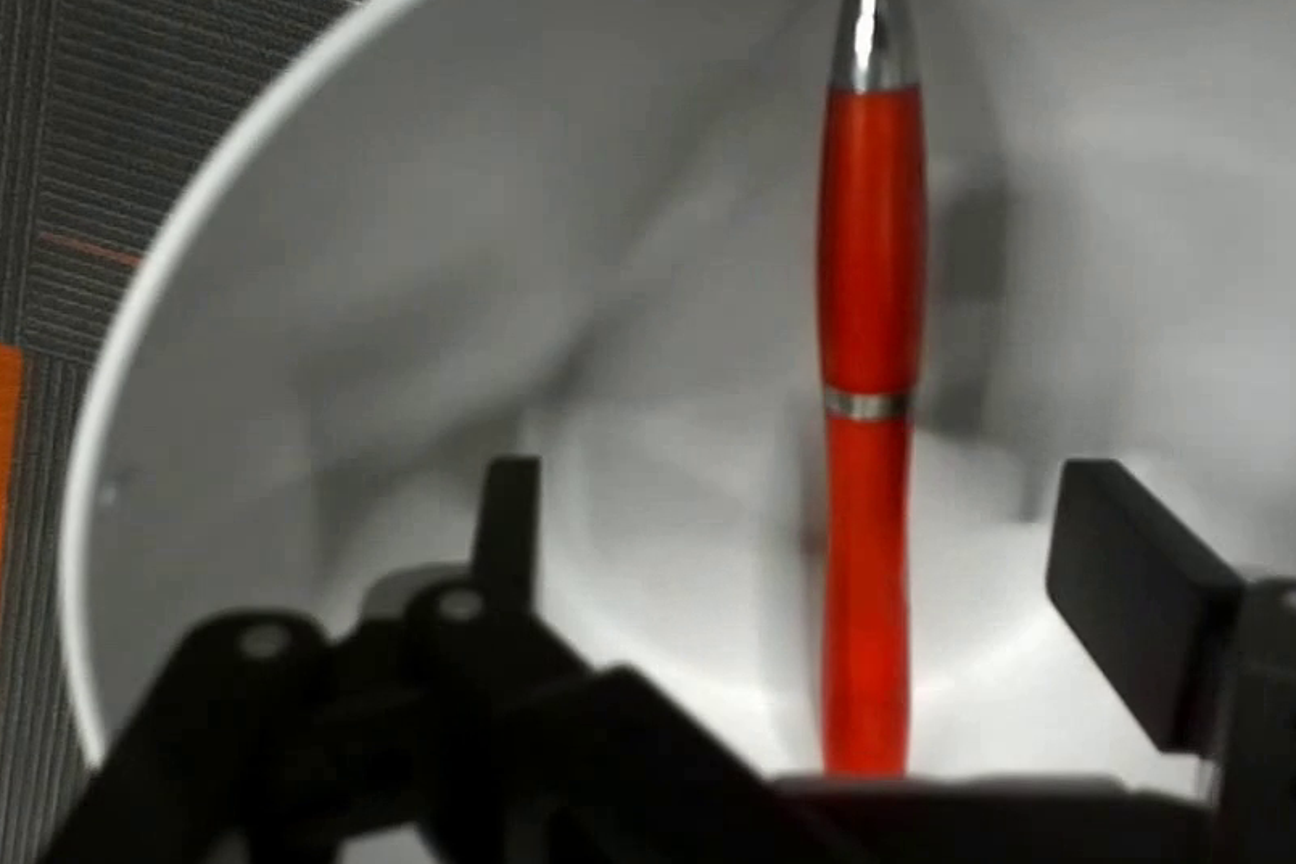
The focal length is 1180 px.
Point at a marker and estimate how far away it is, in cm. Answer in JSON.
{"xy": [873, 253], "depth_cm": 14.2}
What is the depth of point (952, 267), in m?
0.163
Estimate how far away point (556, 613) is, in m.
0.187
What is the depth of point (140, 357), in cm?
10.9
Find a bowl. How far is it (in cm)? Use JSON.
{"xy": [1279, 287], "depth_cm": 15.1}
